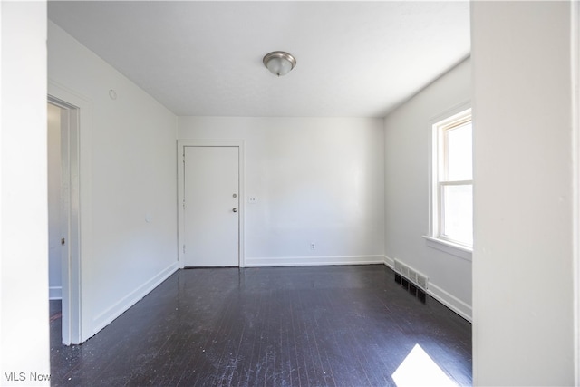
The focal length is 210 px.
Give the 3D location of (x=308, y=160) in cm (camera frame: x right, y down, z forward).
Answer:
(30, -53, 339)

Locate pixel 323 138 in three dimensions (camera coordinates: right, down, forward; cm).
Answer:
(55, -90, 339)

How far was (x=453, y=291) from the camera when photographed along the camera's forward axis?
2104 mm

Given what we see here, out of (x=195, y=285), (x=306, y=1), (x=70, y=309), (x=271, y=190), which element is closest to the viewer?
(x=306, y=1)

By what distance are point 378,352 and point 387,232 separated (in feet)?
6.86

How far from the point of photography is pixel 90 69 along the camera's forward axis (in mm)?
1770

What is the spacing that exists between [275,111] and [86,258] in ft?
8.81

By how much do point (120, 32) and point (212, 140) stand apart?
5.84 ft

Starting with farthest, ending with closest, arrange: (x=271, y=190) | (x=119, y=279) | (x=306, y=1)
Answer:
(x=271, y=190) → (x=119, y=279) → (x=306, y=1)

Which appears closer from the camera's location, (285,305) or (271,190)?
(285,305)

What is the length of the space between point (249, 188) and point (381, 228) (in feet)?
7.48

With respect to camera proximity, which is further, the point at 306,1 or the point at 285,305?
the point at 285,305

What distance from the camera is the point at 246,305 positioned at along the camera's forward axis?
2.24 m

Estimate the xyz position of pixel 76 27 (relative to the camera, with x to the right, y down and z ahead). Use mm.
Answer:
(-1540, -1197, 1510)

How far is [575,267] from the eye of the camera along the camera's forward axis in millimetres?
316

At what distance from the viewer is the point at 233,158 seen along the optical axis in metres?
3.32

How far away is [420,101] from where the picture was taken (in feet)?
8.25

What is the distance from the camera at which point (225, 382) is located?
53.6 inches

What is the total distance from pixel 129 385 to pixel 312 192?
2.79 meters

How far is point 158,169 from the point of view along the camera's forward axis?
9.14 feet

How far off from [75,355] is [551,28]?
9.22 feet

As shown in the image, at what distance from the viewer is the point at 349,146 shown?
3.42 meters
